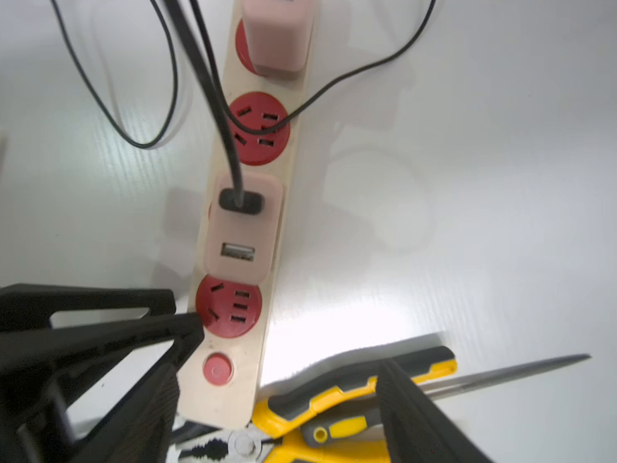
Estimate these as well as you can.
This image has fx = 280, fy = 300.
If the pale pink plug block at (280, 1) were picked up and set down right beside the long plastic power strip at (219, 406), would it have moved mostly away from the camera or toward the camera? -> away from the camera
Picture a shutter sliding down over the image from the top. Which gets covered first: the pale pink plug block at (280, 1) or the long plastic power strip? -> the pale pink plug block
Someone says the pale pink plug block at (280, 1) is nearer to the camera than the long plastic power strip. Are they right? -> yes
